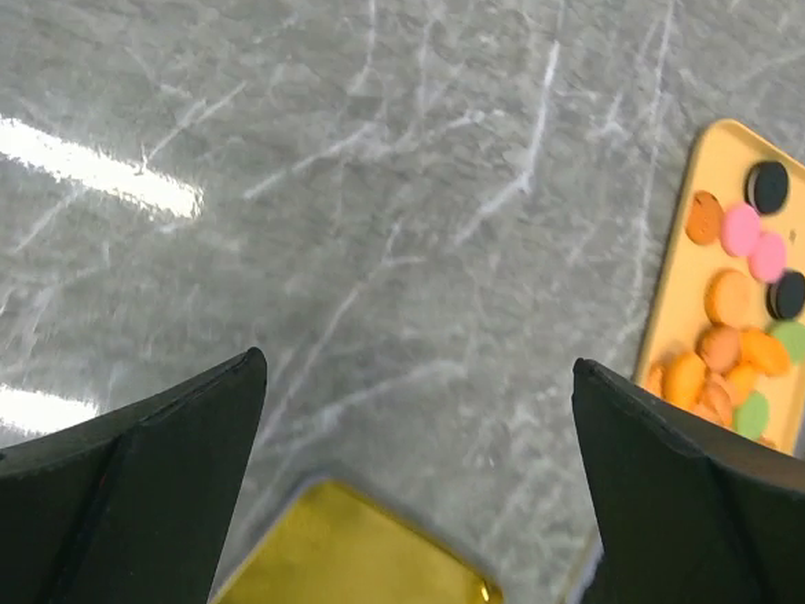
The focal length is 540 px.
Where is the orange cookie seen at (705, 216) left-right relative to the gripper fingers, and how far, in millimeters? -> Maybe 215 mm to the right.
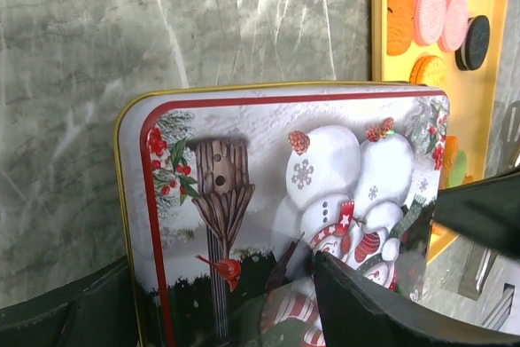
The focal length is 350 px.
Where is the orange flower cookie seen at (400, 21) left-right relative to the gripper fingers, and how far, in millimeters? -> Maybe 113 mm to the right.
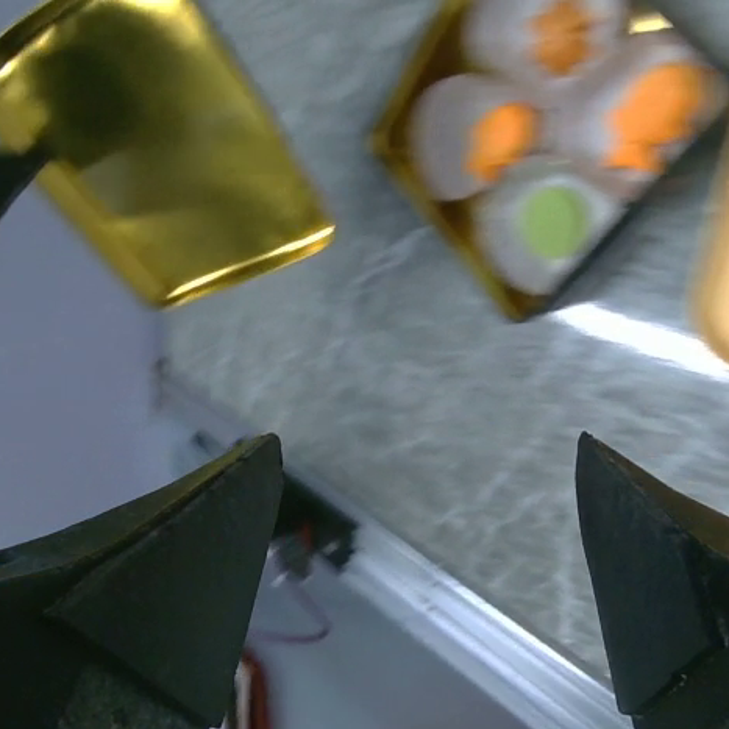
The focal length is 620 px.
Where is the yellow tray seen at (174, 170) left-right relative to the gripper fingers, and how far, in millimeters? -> Maybe 162 mm to the left.
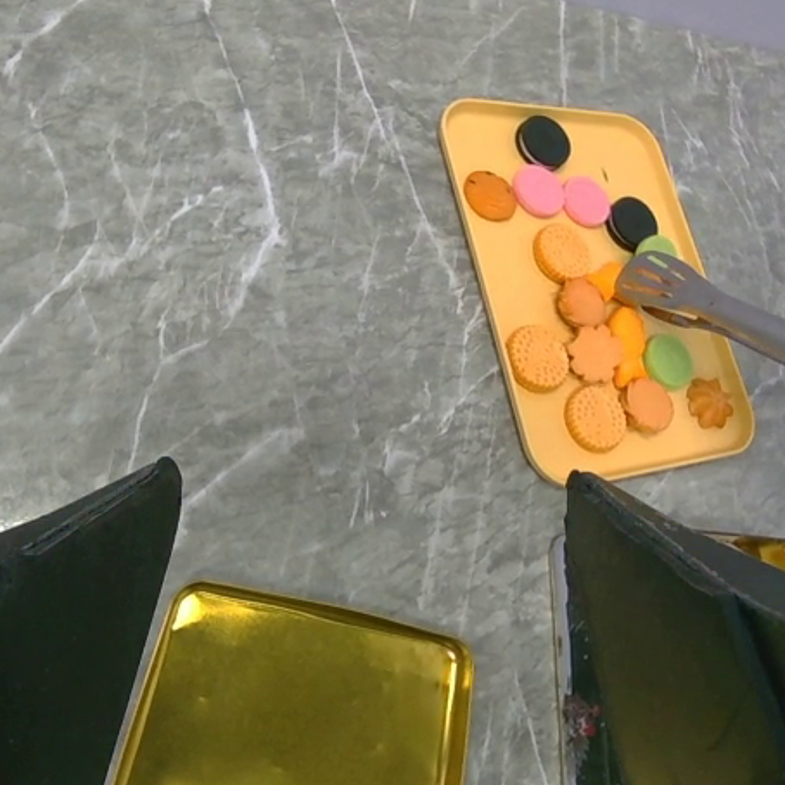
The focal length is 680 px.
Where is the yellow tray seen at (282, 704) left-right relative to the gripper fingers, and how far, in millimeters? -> Maybe 55 mm to the left.
